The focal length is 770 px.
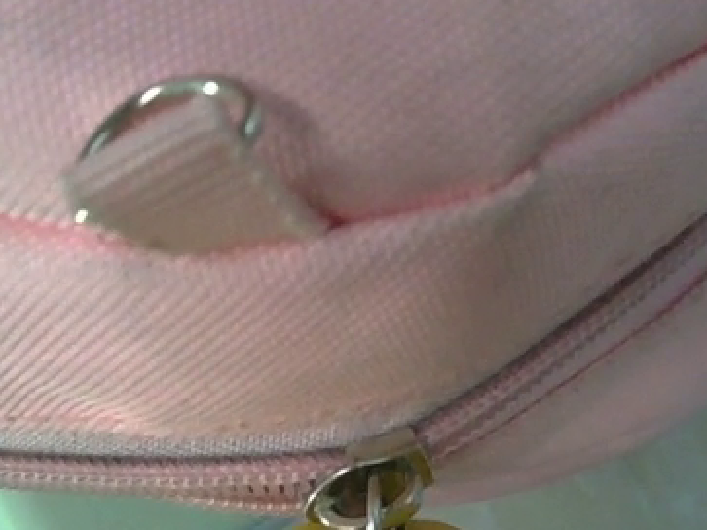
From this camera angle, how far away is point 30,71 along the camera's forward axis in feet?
0.169

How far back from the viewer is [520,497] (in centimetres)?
21.0

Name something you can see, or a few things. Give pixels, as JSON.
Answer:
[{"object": "slider ring", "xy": [371, 495]}]

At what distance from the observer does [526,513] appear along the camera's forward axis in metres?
0.209

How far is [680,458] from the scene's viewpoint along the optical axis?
8.61 inches

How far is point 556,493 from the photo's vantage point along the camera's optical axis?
0.694 ft

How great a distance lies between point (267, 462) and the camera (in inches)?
3.03

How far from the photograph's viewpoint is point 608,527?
20.9cm

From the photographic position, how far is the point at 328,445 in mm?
75

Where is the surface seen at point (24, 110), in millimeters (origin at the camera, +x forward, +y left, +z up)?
(52, 22, 10)

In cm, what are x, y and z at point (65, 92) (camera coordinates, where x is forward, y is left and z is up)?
(5.2, 1.9, 1.2)
